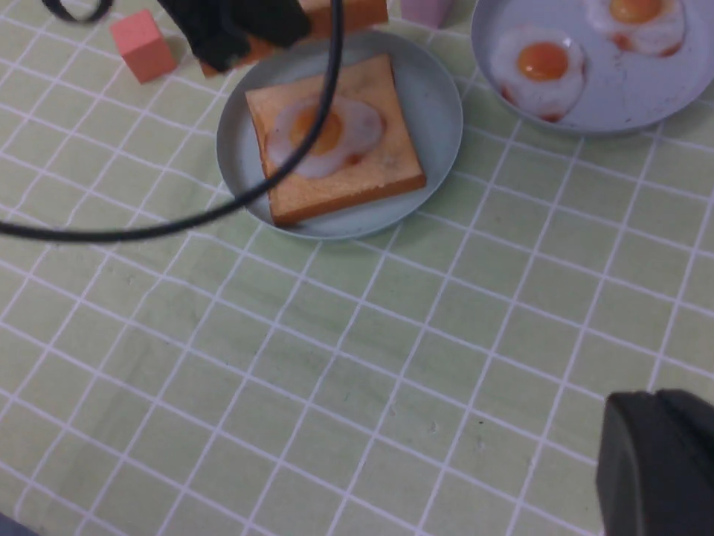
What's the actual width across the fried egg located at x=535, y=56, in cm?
approximately 7.5 centimetres
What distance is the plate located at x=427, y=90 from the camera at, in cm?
approximately 52.7 centimetres
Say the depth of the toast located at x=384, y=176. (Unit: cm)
approximately 48.5 centimetres
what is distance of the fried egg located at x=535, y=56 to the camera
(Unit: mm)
approximately 517 millimetres
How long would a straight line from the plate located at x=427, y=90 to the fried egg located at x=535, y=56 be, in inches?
approximately 3.4 inches
